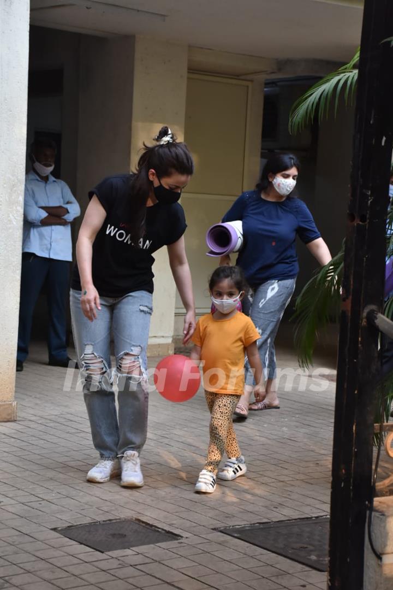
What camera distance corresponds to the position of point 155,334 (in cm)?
1764

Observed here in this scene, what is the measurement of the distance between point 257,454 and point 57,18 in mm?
5978

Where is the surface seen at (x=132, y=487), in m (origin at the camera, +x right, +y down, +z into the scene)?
(-0.36, 1.09, 9.61)

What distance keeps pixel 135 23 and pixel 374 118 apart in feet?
36.2

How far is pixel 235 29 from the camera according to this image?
16287mm

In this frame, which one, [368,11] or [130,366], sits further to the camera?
[130,366]

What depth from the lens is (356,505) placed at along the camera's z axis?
17.2 ft

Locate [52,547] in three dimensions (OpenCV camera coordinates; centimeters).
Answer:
(-67, 117, 785)

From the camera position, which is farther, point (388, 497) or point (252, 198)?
point (252, 198)

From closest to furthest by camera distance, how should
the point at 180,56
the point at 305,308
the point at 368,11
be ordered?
1. the point at 368,11
2. the point at 305,308
3. the point at 180,56

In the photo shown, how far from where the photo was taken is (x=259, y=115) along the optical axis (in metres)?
20.2

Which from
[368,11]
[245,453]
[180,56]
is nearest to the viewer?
[368,11]

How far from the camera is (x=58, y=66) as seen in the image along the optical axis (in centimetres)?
1932

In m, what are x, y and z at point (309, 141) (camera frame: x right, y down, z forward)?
(1.77, -2.40, 26.53)

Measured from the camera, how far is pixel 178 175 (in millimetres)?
9350

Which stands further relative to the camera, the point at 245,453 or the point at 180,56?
the point at 180,56

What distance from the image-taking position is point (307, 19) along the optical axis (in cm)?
1546

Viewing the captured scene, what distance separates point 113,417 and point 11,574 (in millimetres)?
2780

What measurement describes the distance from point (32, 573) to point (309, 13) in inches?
349

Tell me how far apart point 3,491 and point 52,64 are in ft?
35.8

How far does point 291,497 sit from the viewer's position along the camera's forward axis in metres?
9.65

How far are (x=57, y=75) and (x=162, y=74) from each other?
2652mm

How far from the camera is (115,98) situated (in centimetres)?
1744
